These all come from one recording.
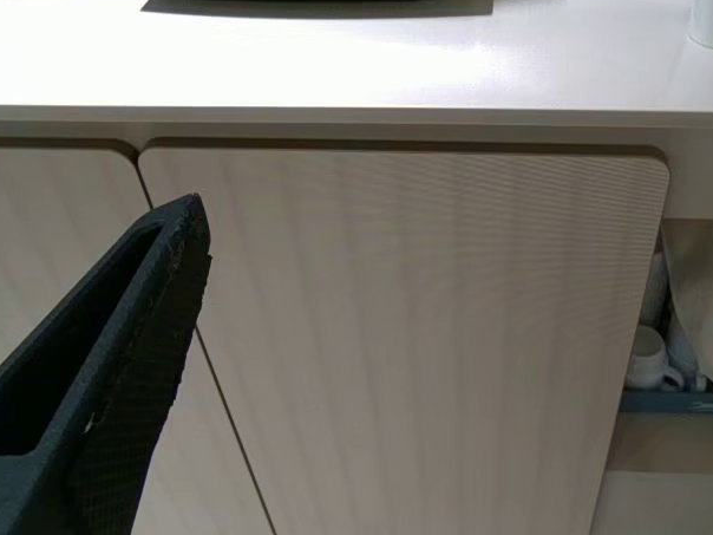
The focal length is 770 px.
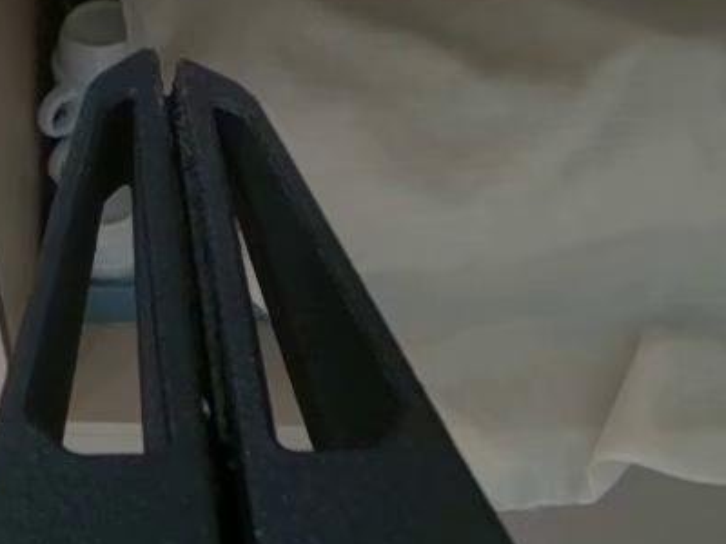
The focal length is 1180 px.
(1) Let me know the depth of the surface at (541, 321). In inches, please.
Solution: around 32.8 inches
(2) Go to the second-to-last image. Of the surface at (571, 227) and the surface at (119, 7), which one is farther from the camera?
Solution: the surface at (119, 7)
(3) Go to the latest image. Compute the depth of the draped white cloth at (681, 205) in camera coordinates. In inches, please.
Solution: around 31.1 inches
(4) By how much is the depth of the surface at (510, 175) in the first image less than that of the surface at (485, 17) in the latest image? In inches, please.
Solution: 7.9 inches
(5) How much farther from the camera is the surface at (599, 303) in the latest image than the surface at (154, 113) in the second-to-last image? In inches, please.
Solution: 9.5 inches
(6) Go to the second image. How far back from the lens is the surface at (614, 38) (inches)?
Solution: around 29.6 inches
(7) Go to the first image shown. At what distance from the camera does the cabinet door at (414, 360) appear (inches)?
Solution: around 29.3 inches
